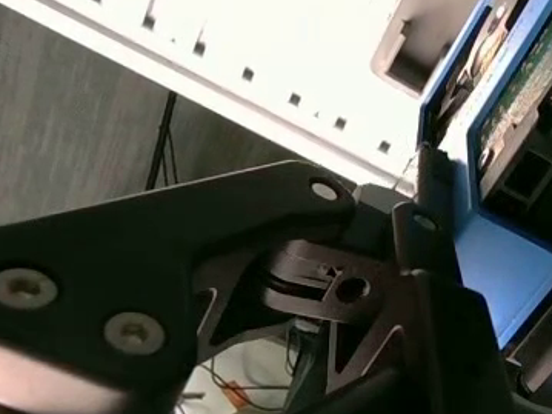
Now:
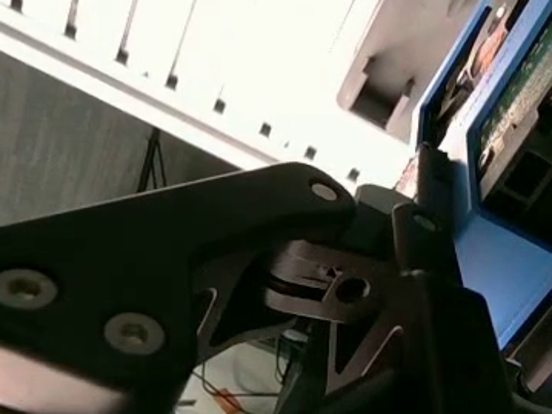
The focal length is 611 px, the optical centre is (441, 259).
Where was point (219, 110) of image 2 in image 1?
[247, 78]
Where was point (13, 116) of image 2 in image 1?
[22, 104]
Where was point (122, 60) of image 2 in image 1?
[148, 26]
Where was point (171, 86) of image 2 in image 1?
[198, 53]
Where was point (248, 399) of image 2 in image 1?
[257, 392]
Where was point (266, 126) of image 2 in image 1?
[295, 97]
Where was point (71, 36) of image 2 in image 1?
[96, 0]
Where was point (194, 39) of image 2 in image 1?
[223, 2]
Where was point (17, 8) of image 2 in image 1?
out of view
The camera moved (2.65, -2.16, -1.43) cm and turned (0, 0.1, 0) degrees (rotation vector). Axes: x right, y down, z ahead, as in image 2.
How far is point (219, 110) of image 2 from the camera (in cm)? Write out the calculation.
Same point in image 1: (247, 78)
Lens distortion: small
Corrected for the turn = (247, 78) rotated by (0, -0.1, 0) degrees = (246, 78)
Shift in y = 78 - 110 = -32 px
Pixels from centre = 78 - 259 = -181 px
Depth = (focal length * move down - pixels from centre * move ahead) / shift = (611 * (-2.16) - (-181) * (-1.43)) / (-32) = (-1319.76 - 258.83) / (-32) = -1578.59 / (-32) = 49.3 cm
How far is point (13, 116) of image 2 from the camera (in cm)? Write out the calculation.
Same point in image 1: (22, 104)
Lens distortion: too large to triangulate
Depth ≈ 129.6 cm
